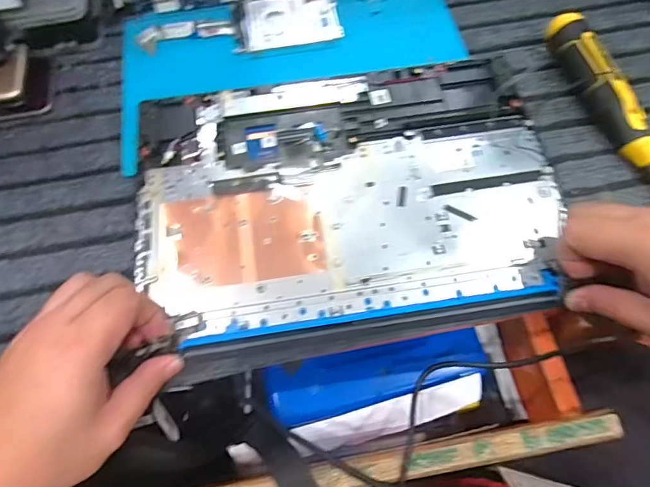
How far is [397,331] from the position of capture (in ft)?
1.157

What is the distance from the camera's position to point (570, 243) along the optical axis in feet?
1.040

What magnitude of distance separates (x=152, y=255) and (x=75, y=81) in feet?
0.756

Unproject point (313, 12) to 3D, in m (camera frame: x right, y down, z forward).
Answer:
(-0.012, -0.247, 0.474)

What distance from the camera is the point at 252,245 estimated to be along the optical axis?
373 mm

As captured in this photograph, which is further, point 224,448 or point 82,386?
point 224,448

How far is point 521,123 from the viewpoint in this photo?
405 mm

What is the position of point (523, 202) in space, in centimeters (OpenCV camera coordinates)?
(16.6, -3.5, 38.0)

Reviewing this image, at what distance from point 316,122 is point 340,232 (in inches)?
4.33

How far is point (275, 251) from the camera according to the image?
37.0 centimetres

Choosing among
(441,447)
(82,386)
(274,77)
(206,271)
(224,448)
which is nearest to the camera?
(82,386)

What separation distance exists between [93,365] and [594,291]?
331 mm

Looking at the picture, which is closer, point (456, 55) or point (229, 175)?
point (229, 175)

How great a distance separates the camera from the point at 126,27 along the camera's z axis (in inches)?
19.16

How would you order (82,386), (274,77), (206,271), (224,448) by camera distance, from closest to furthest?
(82,386), (206,271), (224,448), (274,77)

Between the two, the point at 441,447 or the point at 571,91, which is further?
the point at 571,91

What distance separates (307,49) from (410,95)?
124 mm

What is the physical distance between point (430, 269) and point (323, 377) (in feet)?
0.440

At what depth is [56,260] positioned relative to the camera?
1.278ft

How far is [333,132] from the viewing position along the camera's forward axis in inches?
16.05

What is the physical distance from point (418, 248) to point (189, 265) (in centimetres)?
18.3

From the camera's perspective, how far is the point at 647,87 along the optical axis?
1.481ft

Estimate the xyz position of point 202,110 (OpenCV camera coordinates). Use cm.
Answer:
(-11.5, -12.5, 42.2)
